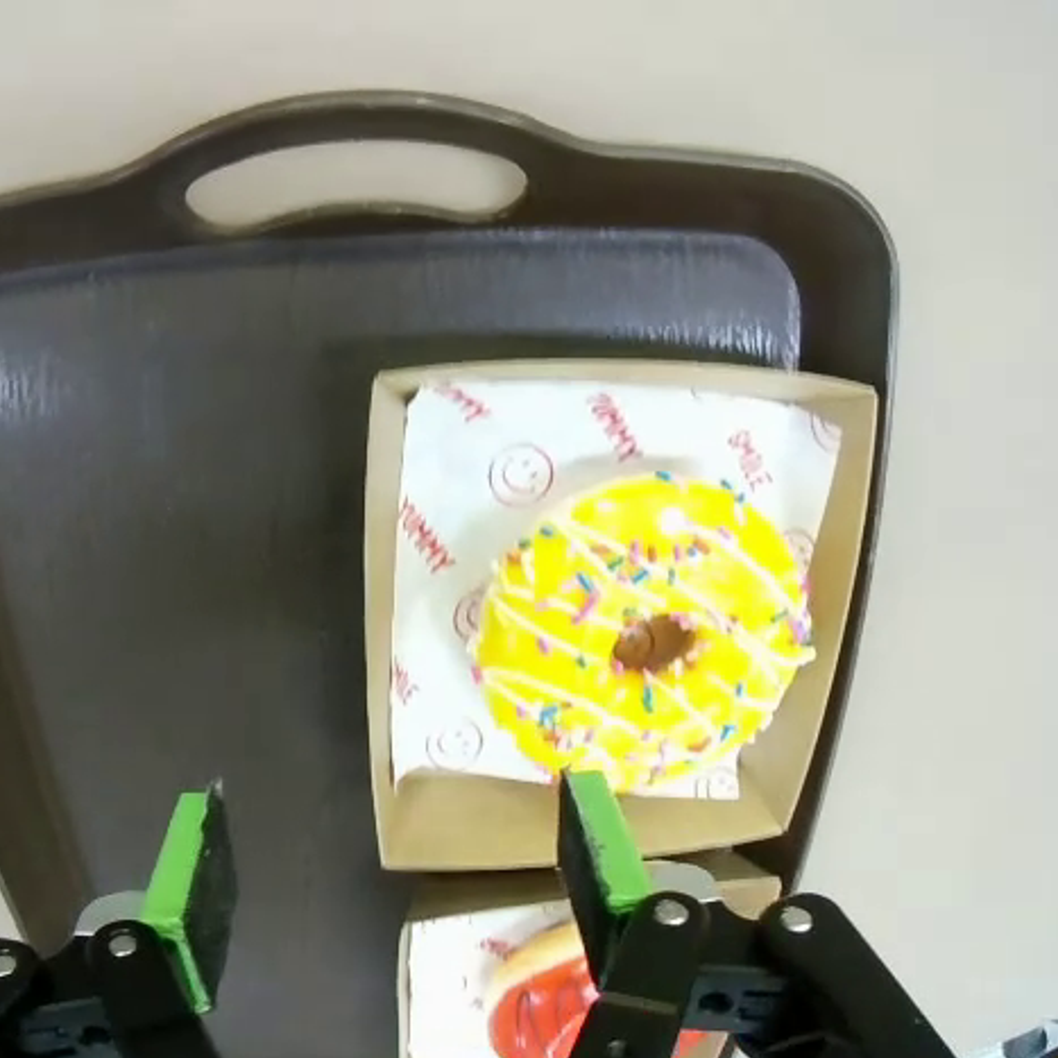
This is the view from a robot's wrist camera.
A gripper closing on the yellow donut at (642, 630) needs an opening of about 9.4 cm.
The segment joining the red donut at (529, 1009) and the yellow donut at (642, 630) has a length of 15.4 cm.
